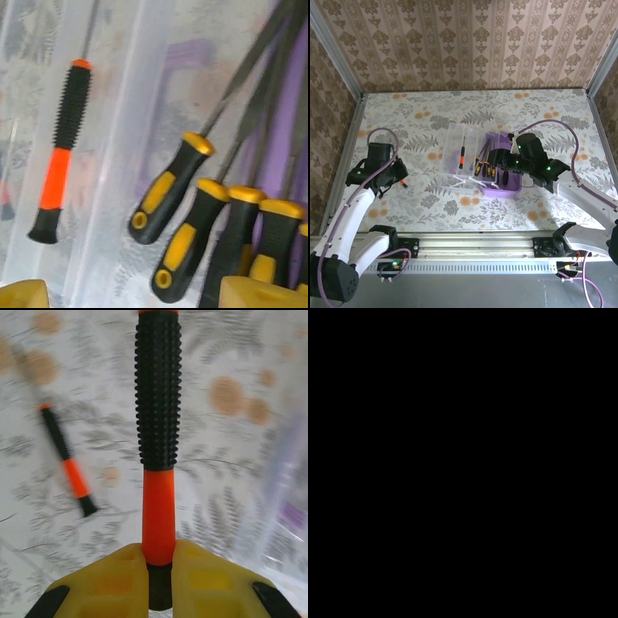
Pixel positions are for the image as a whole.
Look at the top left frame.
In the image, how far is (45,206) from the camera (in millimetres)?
200

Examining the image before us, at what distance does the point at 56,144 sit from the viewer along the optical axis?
0.202m

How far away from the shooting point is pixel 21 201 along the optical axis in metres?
0.429

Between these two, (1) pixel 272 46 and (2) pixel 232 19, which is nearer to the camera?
(1) pixel 272 46

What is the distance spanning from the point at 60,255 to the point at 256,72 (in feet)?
0.883

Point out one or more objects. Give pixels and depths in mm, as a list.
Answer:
- lid (136, 54): 162 mm

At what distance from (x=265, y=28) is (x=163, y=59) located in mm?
147

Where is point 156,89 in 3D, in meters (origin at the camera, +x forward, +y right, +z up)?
(0.322, 0.002, 0.052)

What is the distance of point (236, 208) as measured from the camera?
0.166 m

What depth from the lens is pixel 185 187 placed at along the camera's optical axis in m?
0.191

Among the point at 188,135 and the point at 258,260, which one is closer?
the point at 258,260

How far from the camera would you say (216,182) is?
180mm

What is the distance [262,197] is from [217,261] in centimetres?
3.2

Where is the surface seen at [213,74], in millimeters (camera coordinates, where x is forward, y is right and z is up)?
(289, 43, 57)

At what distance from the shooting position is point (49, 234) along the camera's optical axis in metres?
0.201

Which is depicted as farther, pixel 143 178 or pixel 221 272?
pixel 143 178

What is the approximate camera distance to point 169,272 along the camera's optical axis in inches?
7.22

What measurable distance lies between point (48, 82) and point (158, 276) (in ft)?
0.988
